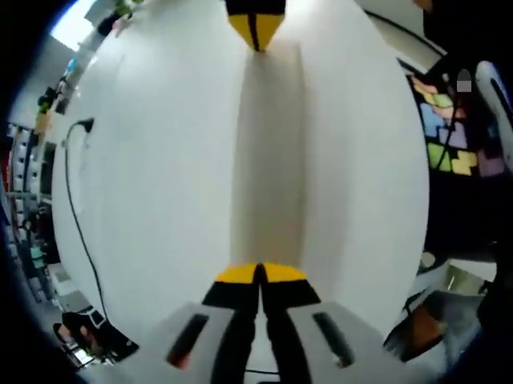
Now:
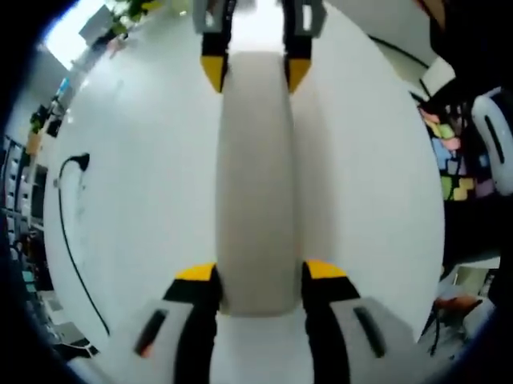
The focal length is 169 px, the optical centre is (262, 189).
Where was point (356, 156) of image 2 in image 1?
[304, 99]
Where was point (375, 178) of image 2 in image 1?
[325, 120]
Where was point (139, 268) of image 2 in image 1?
[119, 201]
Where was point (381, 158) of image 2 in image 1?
[337, 103]
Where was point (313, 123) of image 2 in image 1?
[264, 73]
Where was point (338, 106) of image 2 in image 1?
[295, 58]
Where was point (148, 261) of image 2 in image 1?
[125, 194]
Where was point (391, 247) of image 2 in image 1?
[344, 199]
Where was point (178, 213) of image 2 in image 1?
[149, 151]
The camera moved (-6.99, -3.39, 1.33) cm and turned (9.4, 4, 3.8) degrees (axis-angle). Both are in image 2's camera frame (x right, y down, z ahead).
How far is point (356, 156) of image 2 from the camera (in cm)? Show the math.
Same point in image 1: (304, 99)
Lens distortion: too large to triangulate
Depth ≈ 15.1 cm
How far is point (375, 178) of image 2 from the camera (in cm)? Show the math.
Same point in image 1: (325, 120)
Lens distortion: too large to triangulate
Depth ≈ 14.6 cm
